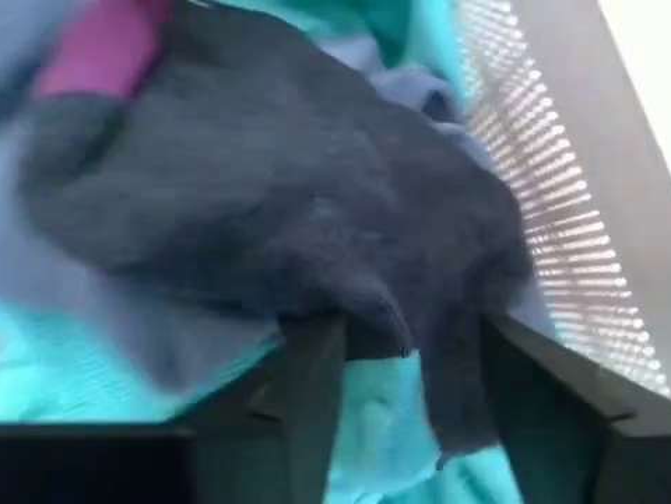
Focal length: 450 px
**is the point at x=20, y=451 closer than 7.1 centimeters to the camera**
Yes.

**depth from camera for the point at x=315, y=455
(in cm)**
7.3 centimeters.

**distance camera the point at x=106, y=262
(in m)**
0.106 meters.

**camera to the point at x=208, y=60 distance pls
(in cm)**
12.5 centimeters.

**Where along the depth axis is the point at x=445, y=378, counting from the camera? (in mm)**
109 millimeters.

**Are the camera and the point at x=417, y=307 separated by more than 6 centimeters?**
Yes.

